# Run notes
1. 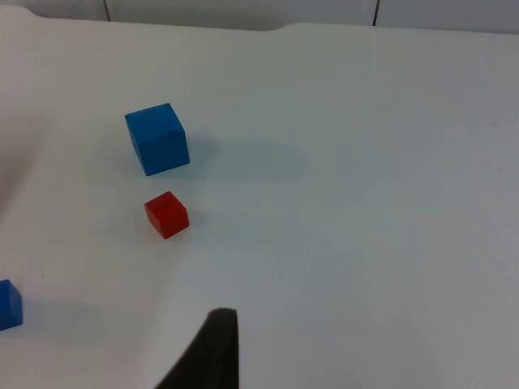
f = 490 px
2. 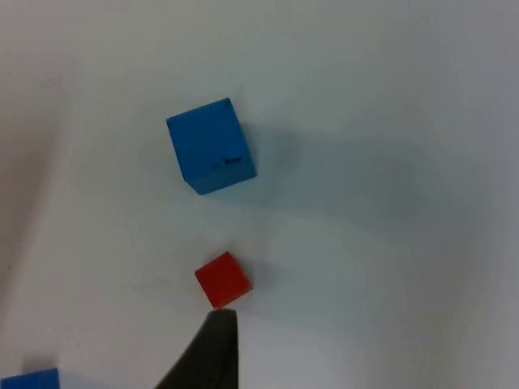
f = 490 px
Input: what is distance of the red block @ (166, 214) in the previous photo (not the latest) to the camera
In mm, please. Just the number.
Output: 460
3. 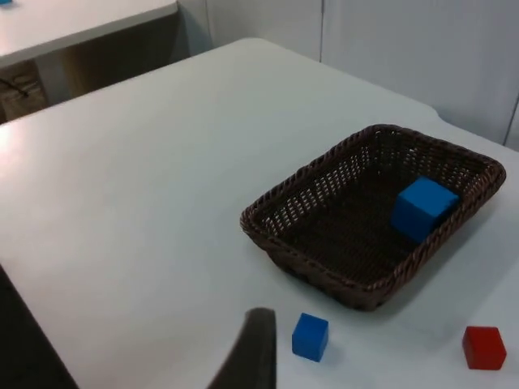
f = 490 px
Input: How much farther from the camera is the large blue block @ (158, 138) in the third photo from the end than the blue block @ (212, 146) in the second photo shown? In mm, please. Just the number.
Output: 142
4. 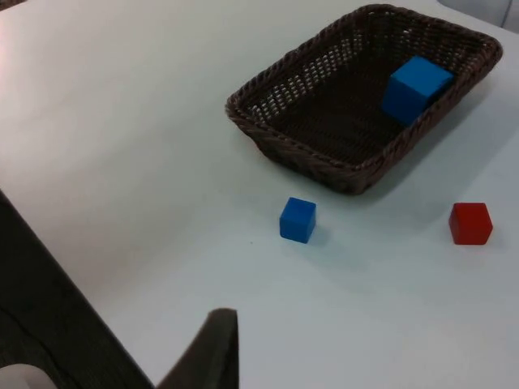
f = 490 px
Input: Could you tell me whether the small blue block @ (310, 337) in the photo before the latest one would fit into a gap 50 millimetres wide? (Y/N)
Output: Y.
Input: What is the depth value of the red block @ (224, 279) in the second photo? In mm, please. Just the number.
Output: 353
